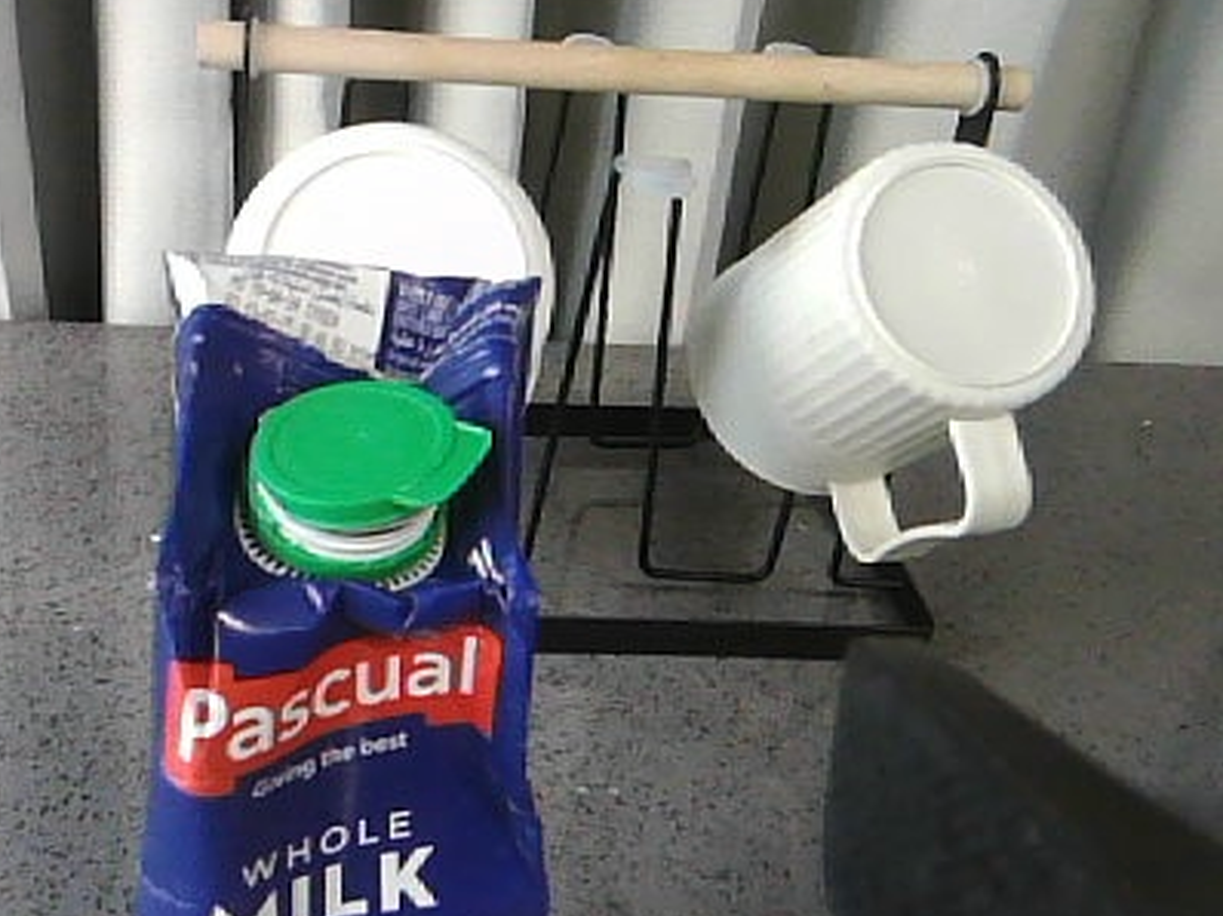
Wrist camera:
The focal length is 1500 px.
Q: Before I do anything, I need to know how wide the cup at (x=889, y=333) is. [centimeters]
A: 11.2
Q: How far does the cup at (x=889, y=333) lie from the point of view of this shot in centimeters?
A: 38.5
